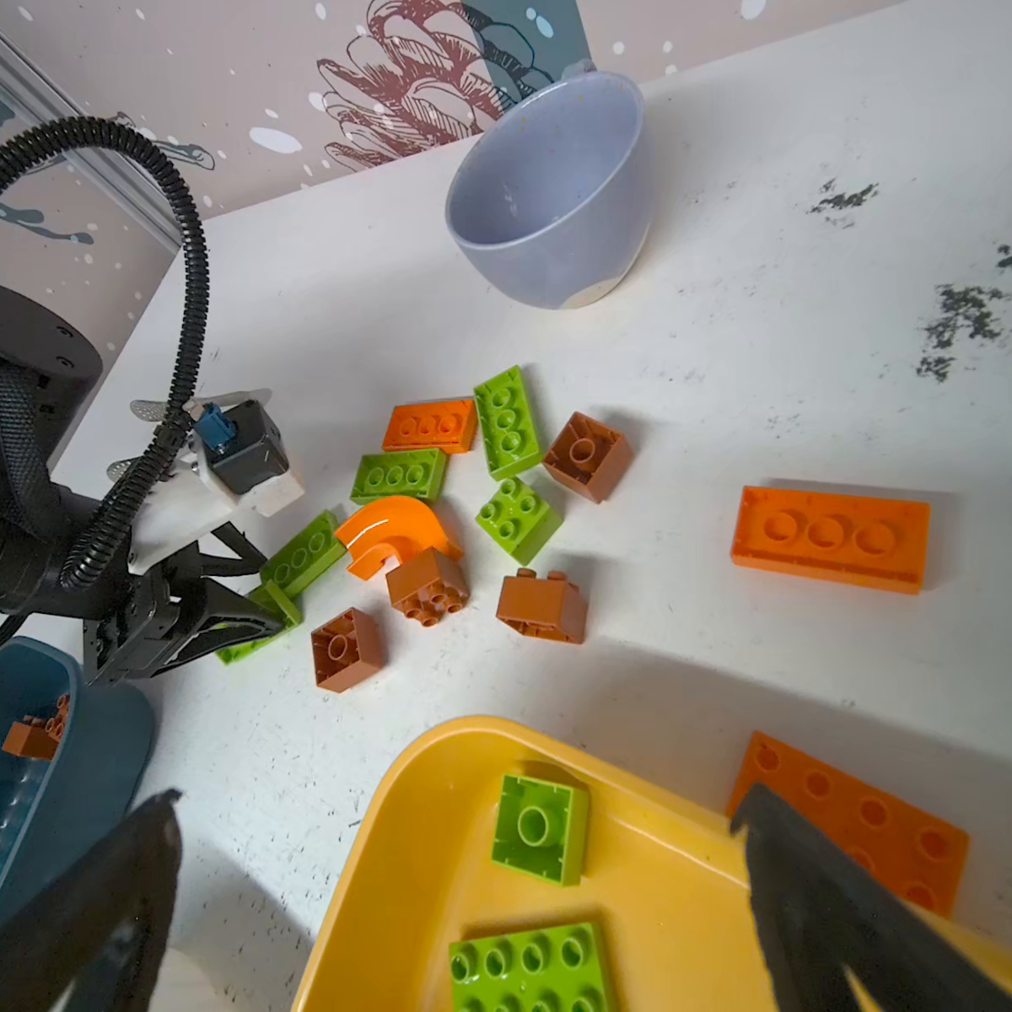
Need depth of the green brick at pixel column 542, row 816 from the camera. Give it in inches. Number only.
8.9
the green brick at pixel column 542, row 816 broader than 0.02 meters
Yep.
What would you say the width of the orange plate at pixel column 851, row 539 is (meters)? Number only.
0.034
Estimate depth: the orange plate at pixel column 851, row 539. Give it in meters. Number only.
0.221
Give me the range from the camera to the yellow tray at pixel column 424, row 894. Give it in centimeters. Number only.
23.6
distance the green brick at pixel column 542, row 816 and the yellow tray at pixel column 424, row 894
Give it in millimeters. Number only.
60
